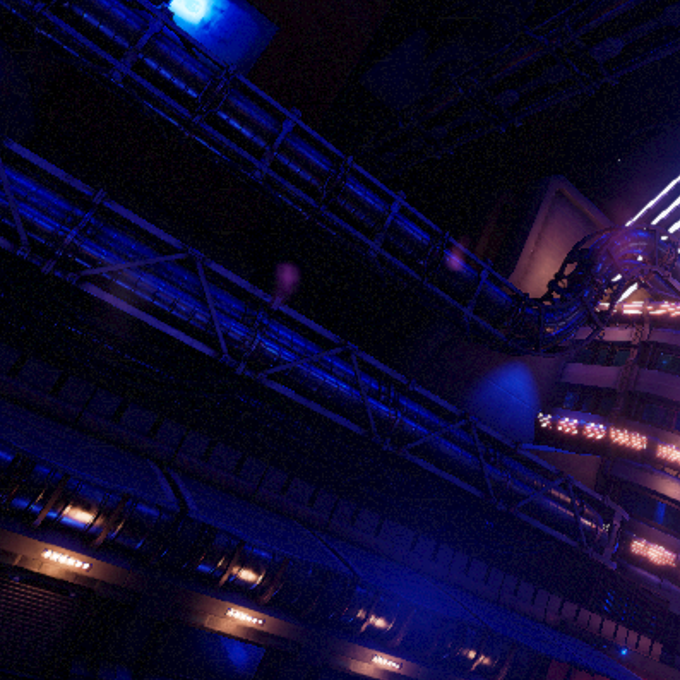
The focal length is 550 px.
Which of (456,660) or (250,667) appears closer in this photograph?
(250,667)

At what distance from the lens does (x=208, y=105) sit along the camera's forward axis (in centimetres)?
1755

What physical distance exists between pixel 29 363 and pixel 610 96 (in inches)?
2434

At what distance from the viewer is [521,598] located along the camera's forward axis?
21.2 meters

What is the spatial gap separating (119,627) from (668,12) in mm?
23417

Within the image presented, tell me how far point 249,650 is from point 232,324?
973 cm

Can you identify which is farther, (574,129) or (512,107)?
(574,129)

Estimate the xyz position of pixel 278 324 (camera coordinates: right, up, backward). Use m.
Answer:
(-1.74, 0.58, -16.39)

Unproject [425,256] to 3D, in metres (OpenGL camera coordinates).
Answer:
(3.46, 3.44, -21.23)

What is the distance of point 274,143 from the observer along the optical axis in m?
18.2

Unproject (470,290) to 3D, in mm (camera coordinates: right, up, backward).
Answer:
(5547, 2216, -22592)

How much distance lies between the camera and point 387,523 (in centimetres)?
1854

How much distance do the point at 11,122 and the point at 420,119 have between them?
17.1 m

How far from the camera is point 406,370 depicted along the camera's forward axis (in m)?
28.9

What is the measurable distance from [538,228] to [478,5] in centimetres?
1666

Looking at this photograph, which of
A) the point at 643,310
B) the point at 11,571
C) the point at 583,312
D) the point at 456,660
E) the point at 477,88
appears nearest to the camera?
the point at 11,571

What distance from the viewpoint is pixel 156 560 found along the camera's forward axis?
617 inches

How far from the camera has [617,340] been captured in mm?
31611

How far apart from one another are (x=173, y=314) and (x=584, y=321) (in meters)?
20.7

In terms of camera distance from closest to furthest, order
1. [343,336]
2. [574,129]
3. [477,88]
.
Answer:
[477,88] < [343,336] < [574,129]

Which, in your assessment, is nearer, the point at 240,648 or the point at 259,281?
the point at 240,648

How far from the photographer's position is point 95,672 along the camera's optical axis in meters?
15.3

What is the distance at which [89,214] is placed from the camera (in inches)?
543
